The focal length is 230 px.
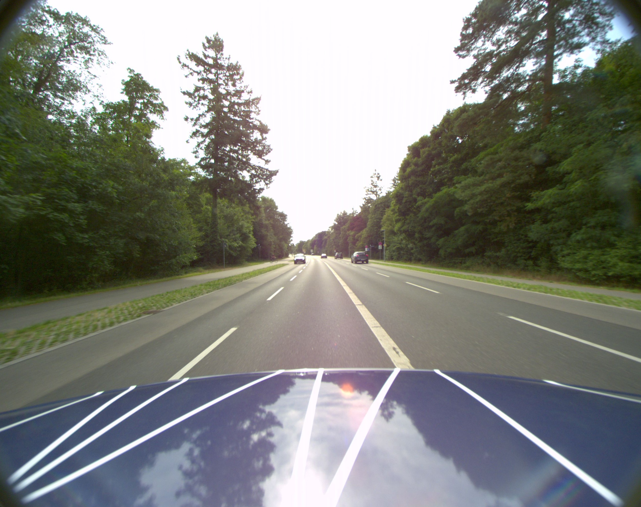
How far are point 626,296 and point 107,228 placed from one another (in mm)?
21713

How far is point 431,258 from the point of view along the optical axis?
28.8 meters

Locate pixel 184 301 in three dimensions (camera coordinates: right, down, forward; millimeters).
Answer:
(-5359, 1779, 8805)

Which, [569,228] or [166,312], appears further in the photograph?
[569,228]

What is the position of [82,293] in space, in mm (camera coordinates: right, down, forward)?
(-11222, 1739, 10557)

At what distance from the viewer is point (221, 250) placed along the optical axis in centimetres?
2882

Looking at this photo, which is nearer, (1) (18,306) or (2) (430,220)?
(1) (18,306)

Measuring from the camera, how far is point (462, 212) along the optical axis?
19325 millimetres

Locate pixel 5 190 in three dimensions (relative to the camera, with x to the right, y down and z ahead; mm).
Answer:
(-9038, -1874, 6424)

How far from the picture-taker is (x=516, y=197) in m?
14.9

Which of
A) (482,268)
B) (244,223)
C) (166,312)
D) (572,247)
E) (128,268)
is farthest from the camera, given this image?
(244,223)

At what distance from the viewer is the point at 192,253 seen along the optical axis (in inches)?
855

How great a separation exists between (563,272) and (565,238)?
2.47m

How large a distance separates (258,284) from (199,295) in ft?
12.7

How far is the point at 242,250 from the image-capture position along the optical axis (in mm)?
33845

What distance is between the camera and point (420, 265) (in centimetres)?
2538

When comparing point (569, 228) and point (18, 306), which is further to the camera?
point (569, 228)

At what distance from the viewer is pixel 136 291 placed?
11.2 metres

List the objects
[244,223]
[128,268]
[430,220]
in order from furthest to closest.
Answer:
[244,223] > [430,220] > [128,268]

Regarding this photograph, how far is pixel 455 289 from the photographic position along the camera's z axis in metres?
9.20

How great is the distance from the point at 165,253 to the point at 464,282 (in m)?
20.2

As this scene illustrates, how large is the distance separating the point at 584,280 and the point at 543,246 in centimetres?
408

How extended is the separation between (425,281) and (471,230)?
10607mm
